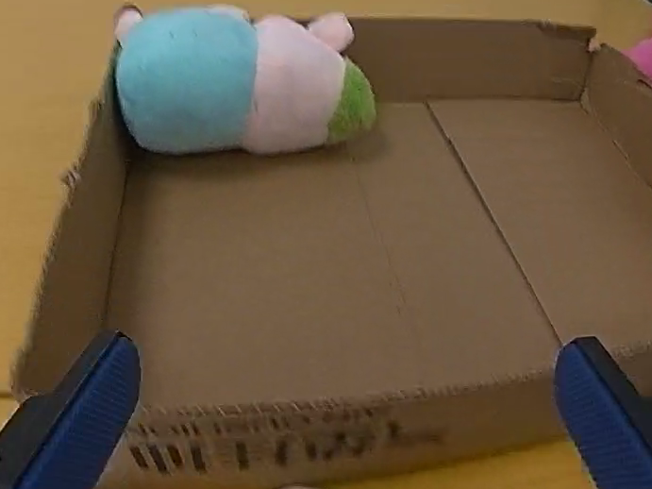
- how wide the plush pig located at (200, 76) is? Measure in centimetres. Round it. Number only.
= 10
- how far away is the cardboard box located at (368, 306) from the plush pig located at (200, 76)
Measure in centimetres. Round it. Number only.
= 18
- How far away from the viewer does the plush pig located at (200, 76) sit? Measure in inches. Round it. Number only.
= 14
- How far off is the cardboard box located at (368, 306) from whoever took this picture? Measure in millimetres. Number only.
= 328
